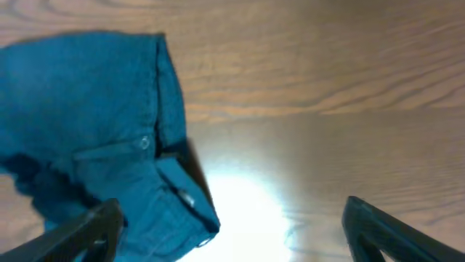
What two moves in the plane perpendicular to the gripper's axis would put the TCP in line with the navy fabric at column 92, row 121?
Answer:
Left: 26.5 cm, then down: 9.9 cm
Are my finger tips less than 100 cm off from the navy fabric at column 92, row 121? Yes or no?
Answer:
Yes
